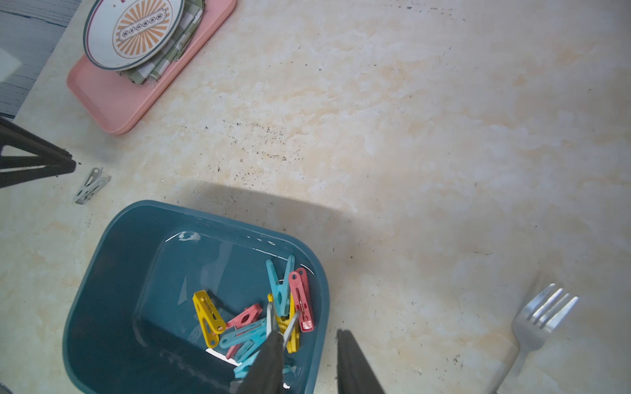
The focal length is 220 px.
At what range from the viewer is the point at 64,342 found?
201mm

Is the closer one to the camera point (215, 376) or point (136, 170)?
point (215, 376)

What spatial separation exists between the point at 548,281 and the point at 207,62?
0.483m

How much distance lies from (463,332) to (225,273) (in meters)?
0.239

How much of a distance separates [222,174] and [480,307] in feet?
1.001

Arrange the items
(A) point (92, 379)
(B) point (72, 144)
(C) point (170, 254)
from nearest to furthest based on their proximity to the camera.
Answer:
(A) point (92, 379), (C) point (170, 254), (B) point (72, 144)

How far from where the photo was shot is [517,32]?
243 millimetres

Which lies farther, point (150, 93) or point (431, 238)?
point (150, 93)

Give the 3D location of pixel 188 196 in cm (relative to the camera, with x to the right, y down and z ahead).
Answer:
(-16.3, -1.3, 29.4)

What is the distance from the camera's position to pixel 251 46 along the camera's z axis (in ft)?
1.101

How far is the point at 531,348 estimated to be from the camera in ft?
0.571

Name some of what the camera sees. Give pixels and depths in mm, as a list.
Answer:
- plate (135, 30): 388 mm
- fork (539, 321): 176 mm
- clothespins (260, 324): 218 mm
- checked cloth (164, 65): 359 mm
- pink tray (112, 105): 378 mm

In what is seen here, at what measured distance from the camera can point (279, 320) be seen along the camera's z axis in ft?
0.709

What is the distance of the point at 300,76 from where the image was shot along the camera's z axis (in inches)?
11.78

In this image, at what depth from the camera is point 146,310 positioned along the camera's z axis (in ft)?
0.868

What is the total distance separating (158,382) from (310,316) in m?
0.155

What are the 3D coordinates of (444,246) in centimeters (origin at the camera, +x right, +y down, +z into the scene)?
(12.6, 3.5, 20.9)

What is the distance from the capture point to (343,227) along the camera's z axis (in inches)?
9.27
